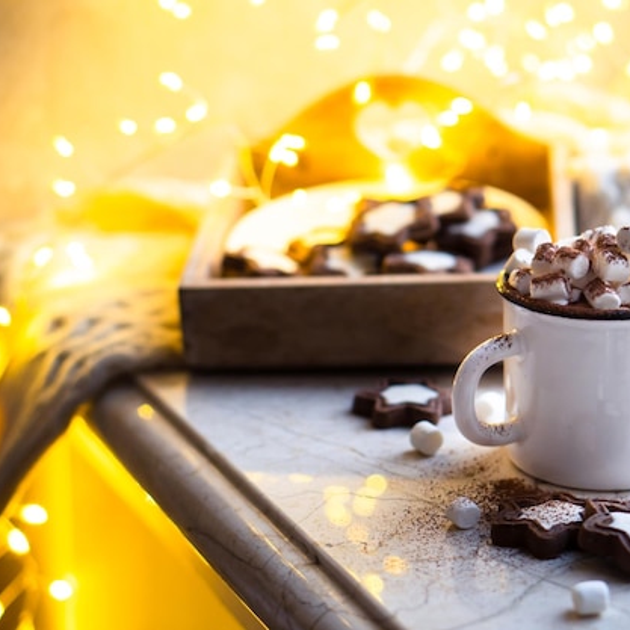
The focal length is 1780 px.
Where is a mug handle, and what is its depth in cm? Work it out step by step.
Pixel: (470, 392)
Edge pixels: (479, 443), (491, 337)
Size in pixels = sqrt((491 - 479)^2 + (443 - 337)^2) = 107 px
Real size: about 4.5 cm
Distance from the camera = focal length * real size / size in pixels = 1780 * 4.5 / 107 = 74.9 cm
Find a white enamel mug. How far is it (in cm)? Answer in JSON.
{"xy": [594, 393], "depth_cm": 73.9}
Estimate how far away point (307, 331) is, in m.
0.886
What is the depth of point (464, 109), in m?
1.027
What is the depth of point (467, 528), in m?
0.725
